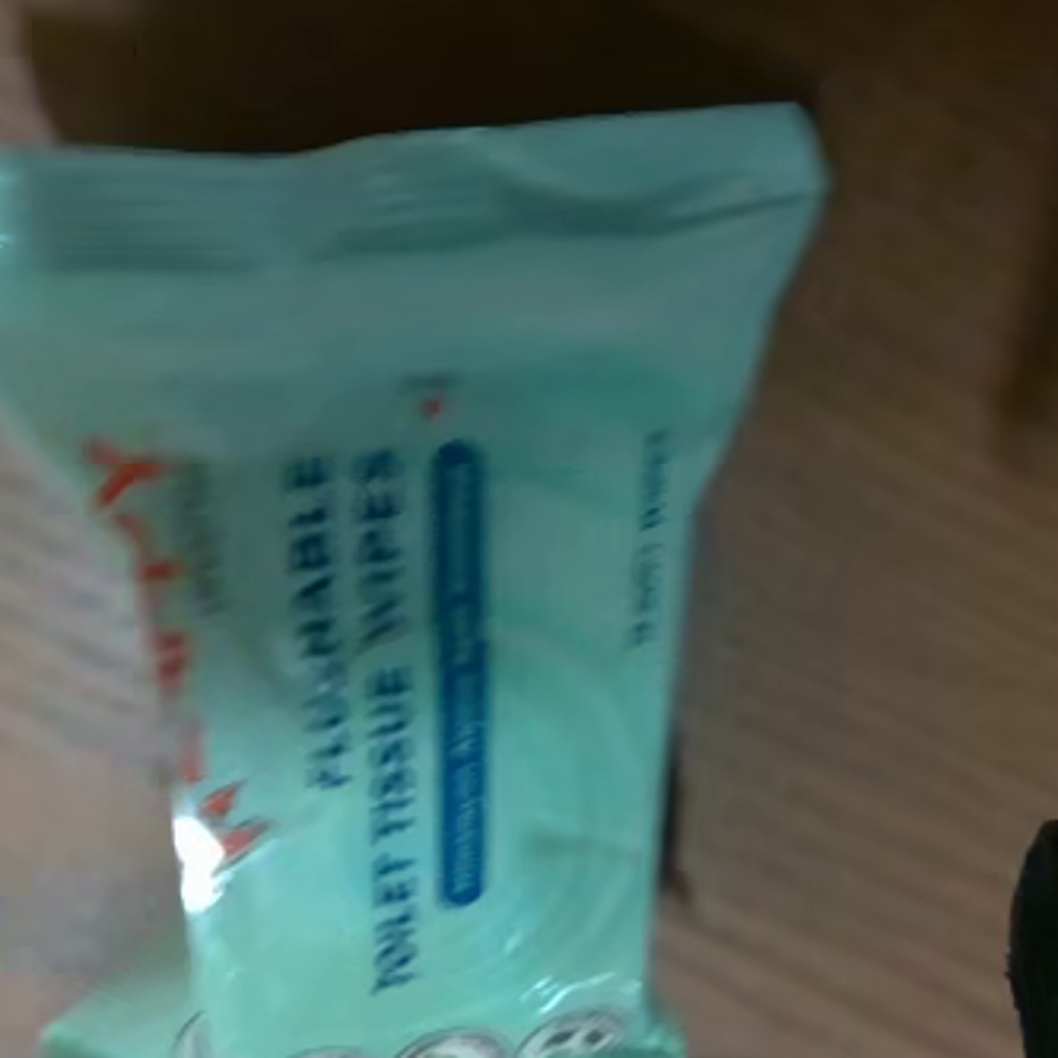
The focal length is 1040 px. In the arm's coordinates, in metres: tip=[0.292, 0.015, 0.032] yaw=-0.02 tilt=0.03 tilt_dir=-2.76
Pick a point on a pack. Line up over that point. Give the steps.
Pack: pixel (373, 592)
Spot straight below the gripper: (441, 838)
Gap right in the image ≈ -0.007 m
Gap up in the image ≈ 0.027 m
Image right, in the arm's axes = (cos(yaw), sin(yaw)) = (cos(-0.02), sin(-0.02)) = (1.000, -0.020)
Image up, in the arm's axes = (-sin(yaw), cos(yaw)) = (0.020, 1.000)
Move = gap right * image right + gap up * image up = -0.007 * (1.000, -0.020) + 0.027 * (0.020, 1.000) = (-0.006, 0.027) m
New position = tip + move = (0.292, 0.015) + (-0.006, 0.027) = (0.286, 0.042) m
Length of the move = sqrt((-0.006)^2 + 0.027^2) = 0.028 m
Lined up before the move (within 0.02 m)? 0.028 >= 0.02, so no
